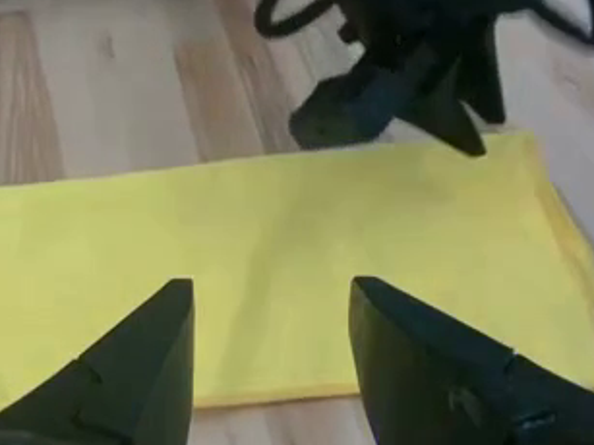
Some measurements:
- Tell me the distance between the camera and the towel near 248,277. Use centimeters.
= 35.8
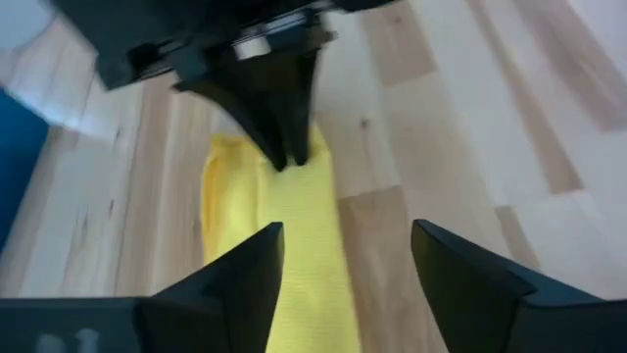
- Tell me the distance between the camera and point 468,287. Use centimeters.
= 7.2
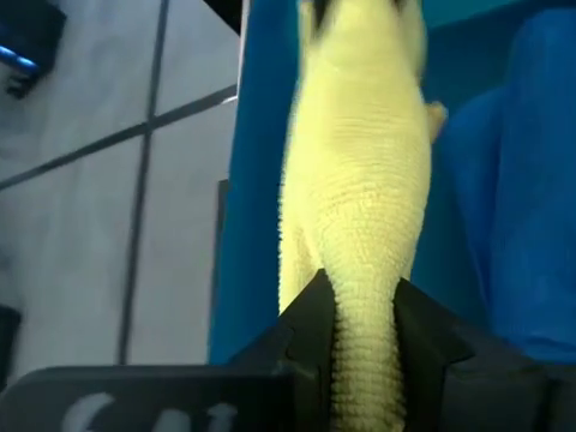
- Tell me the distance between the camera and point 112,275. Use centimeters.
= 179.7
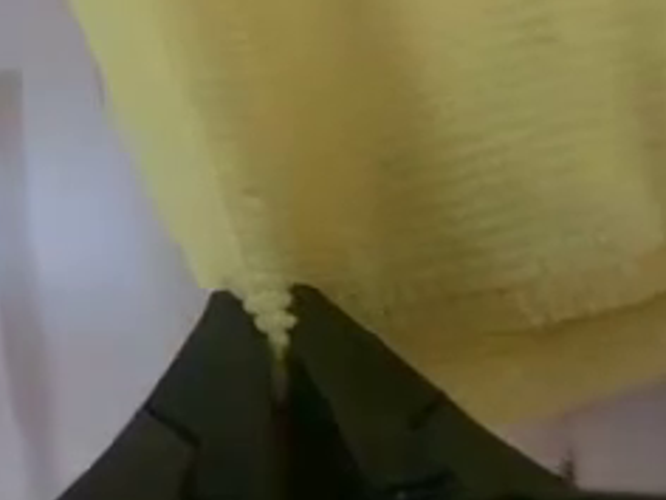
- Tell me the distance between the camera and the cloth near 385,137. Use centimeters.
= 12.4
